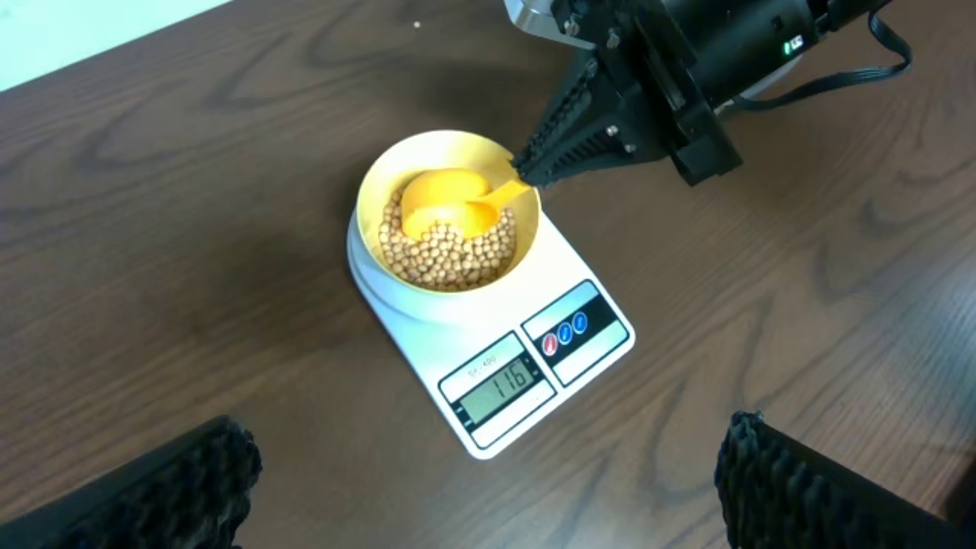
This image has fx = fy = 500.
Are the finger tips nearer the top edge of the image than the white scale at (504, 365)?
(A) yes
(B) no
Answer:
B
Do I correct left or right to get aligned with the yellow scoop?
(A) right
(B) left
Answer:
B
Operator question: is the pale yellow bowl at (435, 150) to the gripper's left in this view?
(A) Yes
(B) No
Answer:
A
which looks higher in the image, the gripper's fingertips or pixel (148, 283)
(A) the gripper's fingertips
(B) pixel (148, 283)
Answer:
B
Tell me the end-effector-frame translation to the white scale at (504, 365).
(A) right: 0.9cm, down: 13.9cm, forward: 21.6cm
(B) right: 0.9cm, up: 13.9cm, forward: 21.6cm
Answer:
A
